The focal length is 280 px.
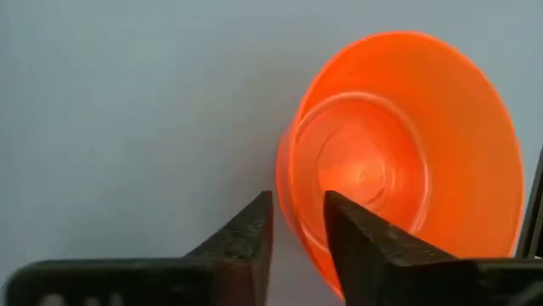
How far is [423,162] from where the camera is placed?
0.143 metres

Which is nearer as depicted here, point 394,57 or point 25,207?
point 25,207

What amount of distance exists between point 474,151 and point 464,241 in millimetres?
42

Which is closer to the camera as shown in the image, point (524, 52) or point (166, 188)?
point (166, 188)

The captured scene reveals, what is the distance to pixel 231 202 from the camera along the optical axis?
0.375 ft

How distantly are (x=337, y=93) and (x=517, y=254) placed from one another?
17.7 cm

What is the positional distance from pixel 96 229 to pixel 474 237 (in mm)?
156

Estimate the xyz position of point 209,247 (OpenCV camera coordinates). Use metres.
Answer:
(-0.015, 0.021, 0.063)

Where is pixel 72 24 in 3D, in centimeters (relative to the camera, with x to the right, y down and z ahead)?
(-7.6, -4.9, 10.2)

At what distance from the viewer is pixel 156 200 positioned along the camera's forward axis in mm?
105

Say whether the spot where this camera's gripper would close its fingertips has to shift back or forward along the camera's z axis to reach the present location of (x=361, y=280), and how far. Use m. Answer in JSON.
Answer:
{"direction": "back", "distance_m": 0.037}

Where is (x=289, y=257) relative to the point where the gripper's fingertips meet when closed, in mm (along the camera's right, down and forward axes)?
(-3, 26, 11)

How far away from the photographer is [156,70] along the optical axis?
4.34 inches

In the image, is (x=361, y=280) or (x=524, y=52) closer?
(x=361, y=280)

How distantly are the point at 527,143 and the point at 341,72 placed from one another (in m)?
0.176

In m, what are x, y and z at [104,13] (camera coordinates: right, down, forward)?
(-0.066, -0.056, 0.106)

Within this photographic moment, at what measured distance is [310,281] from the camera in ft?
0.403

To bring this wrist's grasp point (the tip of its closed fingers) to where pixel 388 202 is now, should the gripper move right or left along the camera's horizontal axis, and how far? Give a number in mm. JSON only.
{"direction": "right", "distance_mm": 49}

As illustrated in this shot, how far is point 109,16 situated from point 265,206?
0.314ft

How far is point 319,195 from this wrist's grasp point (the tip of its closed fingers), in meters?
0.025

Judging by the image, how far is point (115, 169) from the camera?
101 millimetres

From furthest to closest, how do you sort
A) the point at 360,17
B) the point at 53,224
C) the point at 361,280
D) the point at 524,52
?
1. the point at 524,52
2. the point at 360,17
3. the point at 53,224
4. the point at 361,280

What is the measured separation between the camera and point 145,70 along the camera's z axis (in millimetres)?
109

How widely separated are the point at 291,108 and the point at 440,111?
0.240ft

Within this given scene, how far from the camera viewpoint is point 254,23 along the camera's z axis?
0.419 feet

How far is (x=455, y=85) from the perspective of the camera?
0.405 feet

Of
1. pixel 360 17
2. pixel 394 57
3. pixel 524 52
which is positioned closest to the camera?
pixel 394 57
